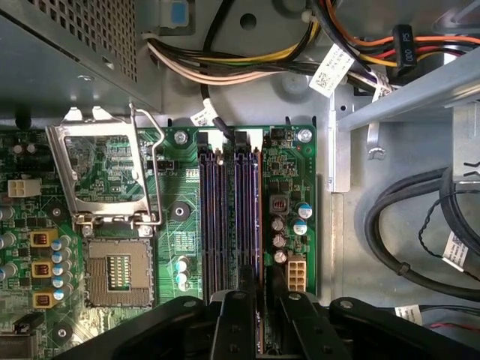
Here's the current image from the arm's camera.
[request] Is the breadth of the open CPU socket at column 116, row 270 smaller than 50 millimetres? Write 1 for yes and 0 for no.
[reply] 1
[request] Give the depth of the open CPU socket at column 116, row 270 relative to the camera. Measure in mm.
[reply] 179 millimetres
